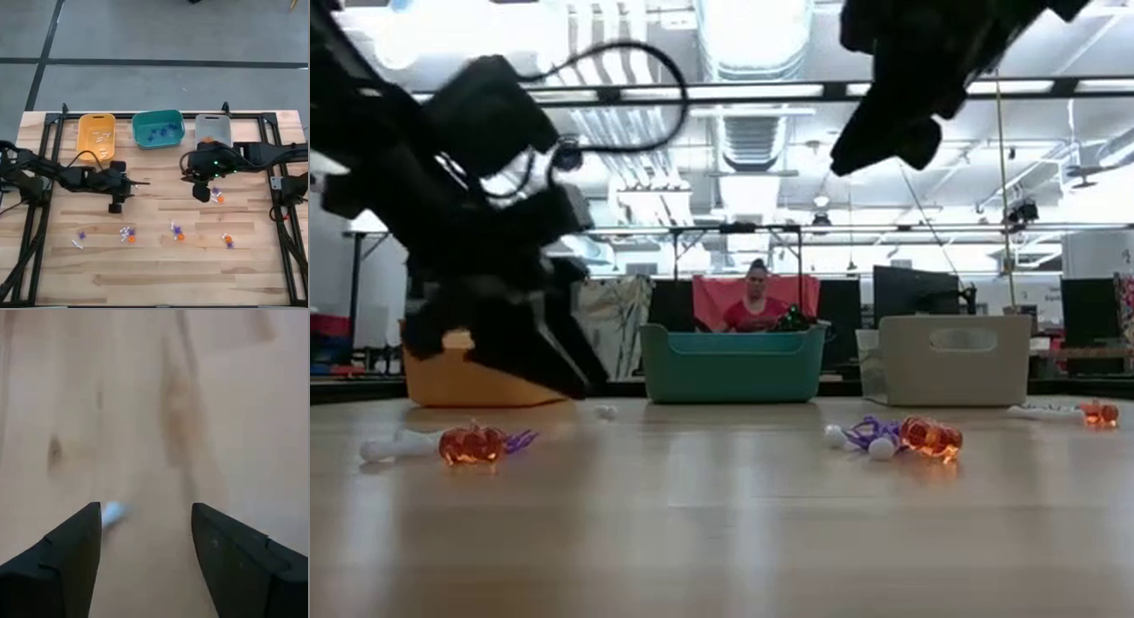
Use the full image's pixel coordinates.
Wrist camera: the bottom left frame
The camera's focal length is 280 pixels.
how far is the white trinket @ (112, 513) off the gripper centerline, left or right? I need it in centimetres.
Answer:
1.5cm to the left
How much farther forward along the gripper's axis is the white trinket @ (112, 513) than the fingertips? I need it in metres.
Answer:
0.022m
